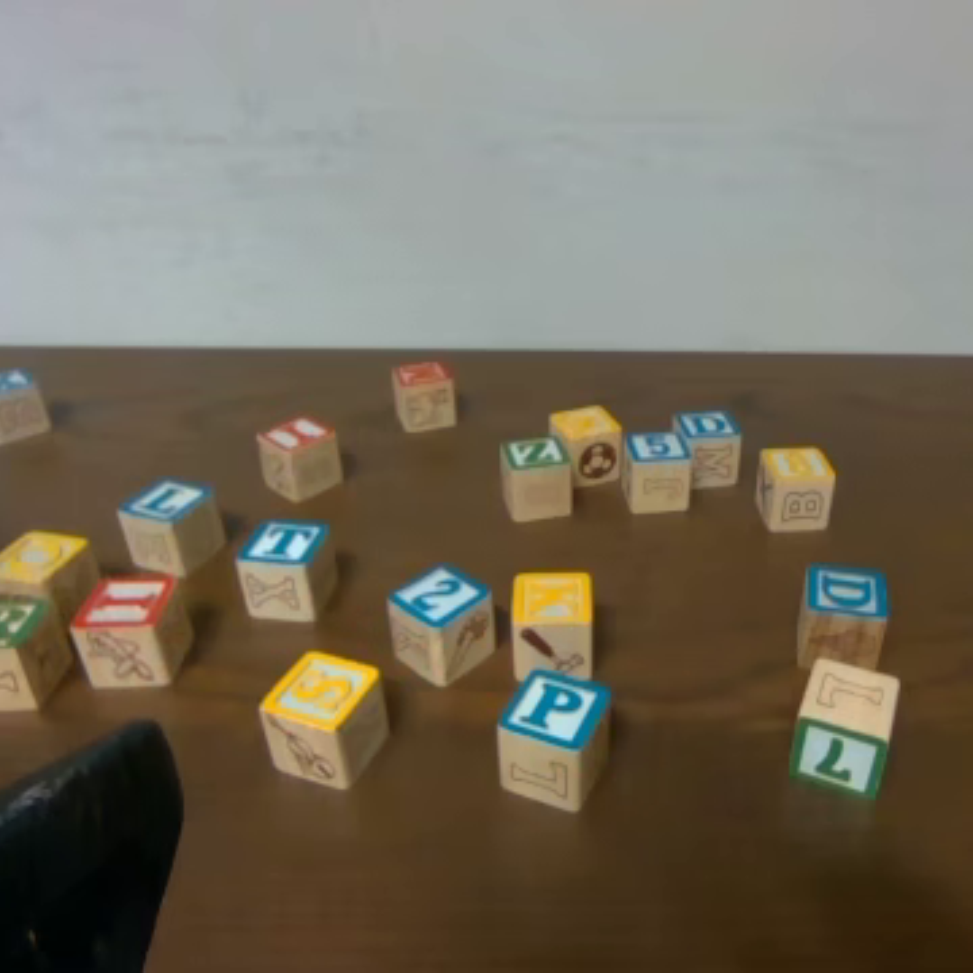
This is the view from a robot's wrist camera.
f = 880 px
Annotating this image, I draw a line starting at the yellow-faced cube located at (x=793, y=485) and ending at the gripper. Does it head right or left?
left

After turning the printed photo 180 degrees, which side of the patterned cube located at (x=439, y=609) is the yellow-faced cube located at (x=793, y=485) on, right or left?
left

